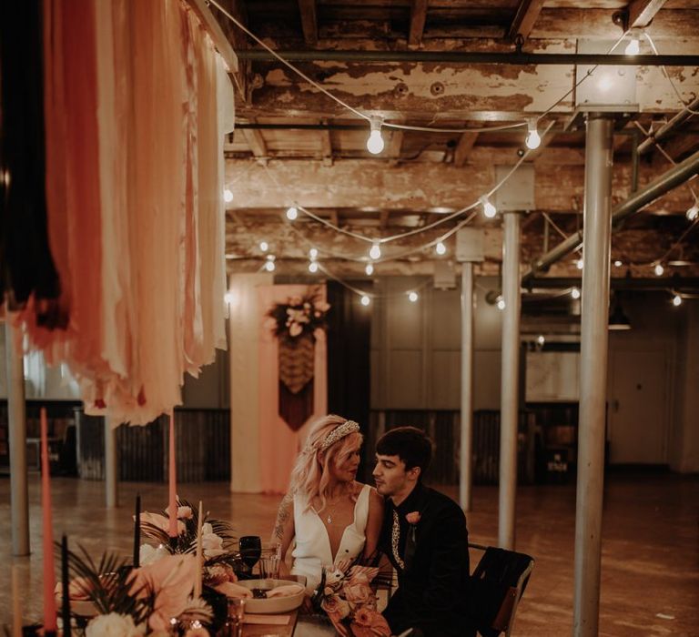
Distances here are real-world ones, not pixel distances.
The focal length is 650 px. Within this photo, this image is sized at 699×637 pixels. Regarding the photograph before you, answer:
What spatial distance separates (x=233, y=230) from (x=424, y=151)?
3.95 metres

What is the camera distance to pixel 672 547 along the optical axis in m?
6.60

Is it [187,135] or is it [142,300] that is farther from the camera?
[187,135]

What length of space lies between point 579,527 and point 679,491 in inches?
285

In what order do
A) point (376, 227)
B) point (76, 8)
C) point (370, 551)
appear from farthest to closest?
1. point (376, 227)
2. point (370, 551)
3. point (76, 8)

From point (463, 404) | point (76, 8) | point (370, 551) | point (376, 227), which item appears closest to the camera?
point (76, 8)

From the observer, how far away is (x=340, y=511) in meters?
2.98

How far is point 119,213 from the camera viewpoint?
138 cm

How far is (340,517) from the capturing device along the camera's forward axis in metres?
2.96

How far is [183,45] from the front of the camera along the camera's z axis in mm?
1806

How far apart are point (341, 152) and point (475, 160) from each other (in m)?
1.25

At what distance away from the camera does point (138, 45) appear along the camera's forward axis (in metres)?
1.52

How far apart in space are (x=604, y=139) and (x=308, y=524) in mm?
2664

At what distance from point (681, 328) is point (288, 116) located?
10.1 meters

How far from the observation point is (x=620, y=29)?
373 centimetres

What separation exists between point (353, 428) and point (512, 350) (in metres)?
3.21

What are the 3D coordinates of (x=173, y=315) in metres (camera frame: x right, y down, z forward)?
(-0.44, -0.01, 1.61)

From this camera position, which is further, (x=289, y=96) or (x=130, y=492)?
(x=130, y=492)

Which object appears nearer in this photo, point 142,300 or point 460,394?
point 142,300

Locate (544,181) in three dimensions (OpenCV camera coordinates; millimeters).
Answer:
(1887, -1324, 6289)

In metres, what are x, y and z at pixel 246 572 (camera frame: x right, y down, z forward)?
(-0.37, 0.92, 2.36)

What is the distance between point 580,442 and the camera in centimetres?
369

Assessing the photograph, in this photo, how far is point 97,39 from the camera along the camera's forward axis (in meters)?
1.32
